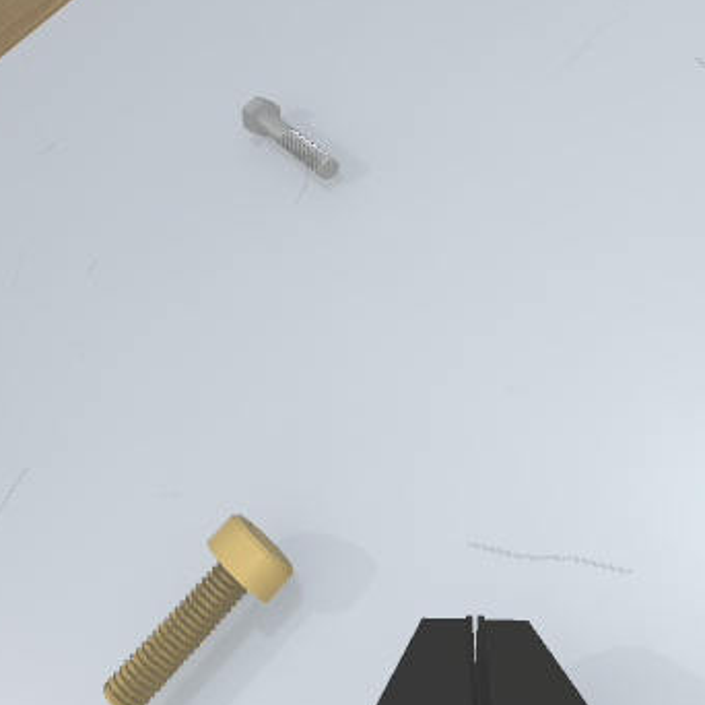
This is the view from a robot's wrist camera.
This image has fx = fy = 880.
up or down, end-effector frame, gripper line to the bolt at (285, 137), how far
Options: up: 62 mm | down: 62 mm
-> up: 62 mm
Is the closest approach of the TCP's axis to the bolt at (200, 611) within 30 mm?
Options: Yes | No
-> No
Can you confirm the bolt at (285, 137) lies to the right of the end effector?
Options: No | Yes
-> No
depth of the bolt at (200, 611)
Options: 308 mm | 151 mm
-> 151 mm
